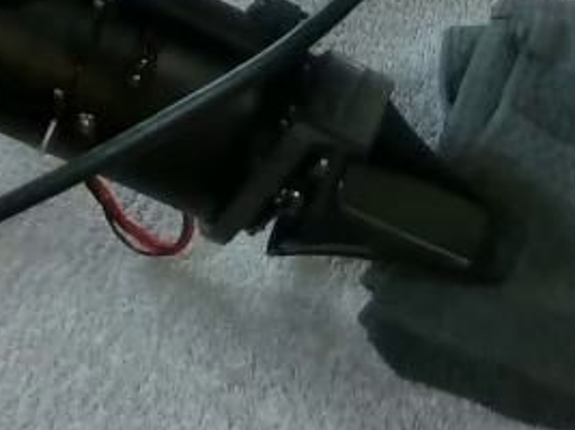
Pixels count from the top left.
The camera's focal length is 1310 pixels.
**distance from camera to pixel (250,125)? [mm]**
It's roughly 371 mm from the lens.

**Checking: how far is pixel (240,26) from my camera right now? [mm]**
Looks like 376 mm.

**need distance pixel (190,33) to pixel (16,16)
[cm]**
The distance is about 4.5 cm.

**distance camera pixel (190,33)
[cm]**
The camera is 37.1 cm from pixel (190,33).

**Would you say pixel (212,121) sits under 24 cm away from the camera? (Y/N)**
N

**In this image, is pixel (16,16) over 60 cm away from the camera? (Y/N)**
N

